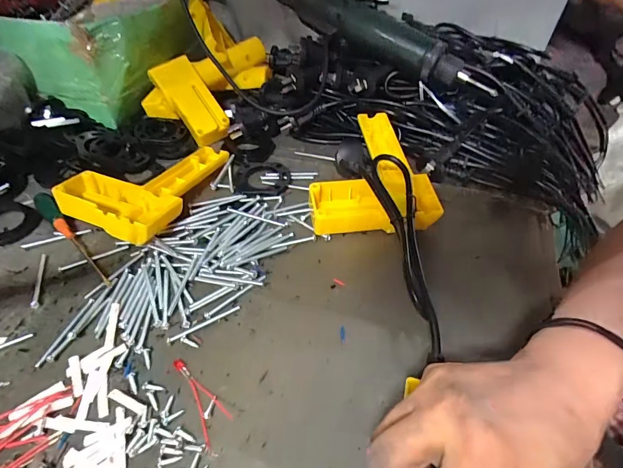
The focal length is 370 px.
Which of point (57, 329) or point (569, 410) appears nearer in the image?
point (569, 410)

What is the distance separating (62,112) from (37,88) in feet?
0.197

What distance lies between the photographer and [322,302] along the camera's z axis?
0.294 m

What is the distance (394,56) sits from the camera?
412 millimetres

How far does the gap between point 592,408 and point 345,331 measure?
0.146 metres

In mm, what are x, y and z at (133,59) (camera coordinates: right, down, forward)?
(-214, -210, 448)

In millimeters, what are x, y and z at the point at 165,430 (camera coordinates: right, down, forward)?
(-90, 120, 229)

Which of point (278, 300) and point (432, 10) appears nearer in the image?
point (278, 300)

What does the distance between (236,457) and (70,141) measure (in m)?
0.368

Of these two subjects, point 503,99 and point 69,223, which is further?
point 503,99

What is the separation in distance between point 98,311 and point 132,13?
1.117 ft

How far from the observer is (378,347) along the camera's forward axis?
0.269m

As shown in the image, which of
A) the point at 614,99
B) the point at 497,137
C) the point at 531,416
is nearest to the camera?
the point at 531,416

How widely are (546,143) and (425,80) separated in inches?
6.35

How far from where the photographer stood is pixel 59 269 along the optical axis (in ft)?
1.033

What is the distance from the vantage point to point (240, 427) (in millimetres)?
232

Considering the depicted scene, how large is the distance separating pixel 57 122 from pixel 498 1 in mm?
580

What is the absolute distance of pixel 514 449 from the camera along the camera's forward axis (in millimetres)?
158

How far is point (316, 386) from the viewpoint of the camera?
9.88 inches

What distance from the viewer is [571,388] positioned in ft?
0.604

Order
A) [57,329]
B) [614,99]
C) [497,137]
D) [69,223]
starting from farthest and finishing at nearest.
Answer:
[614,99] > [497,137] > [69,223] > [57,329]

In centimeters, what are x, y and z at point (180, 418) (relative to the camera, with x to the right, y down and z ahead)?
(-8.3, 11.6, 23.5)

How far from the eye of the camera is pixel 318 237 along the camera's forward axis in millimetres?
338
